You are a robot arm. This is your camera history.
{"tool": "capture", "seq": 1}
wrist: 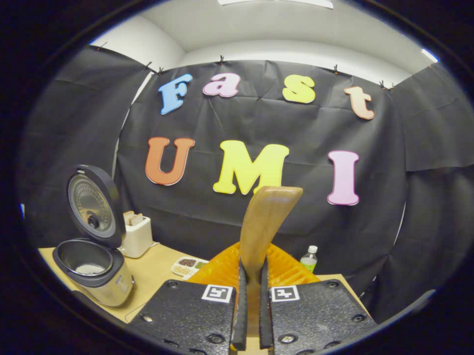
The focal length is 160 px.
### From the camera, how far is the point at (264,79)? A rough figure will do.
85 centimeters

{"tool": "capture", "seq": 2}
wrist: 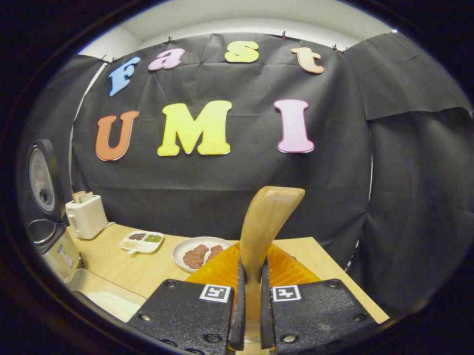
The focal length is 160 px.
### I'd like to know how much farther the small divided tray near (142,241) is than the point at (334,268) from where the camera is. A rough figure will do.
15 centimeters

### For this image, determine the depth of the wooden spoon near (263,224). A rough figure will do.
9 centimeters

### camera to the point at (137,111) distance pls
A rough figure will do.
71 centimeters

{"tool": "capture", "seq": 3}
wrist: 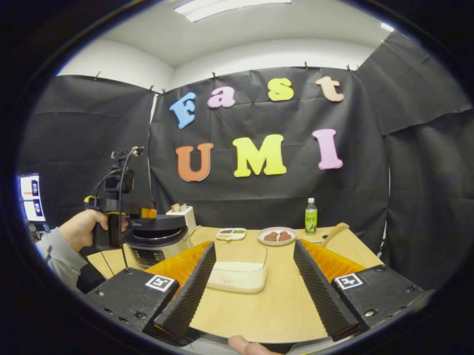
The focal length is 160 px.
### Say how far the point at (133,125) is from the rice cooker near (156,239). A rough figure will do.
123 centimeters

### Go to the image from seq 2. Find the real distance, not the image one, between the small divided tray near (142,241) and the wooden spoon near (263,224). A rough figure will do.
59 centimeters

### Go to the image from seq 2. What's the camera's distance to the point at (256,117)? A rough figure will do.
71 centimeters

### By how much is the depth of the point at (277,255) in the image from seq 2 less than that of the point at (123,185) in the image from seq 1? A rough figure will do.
81 centimeters

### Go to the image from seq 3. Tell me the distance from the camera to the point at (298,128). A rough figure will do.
102 centimeters

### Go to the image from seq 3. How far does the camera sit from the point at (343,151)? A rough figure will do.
90 centimeters

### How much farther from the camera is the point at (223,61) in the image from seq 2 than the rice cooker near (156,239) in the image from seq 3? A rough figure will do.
22 centimeters

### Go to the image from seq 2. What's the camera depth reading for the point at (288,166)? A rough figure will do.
70 centimeters

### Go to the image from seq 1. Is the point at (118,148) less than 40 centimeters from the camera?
no

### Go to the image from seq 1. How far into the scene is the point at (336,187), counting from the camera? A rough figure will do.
69 centimeters

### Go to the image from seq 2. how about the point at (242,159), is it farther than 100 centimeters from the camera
no

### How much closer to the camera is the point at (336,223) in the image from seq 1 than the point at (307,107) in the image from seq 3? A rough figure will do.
33 centimeters

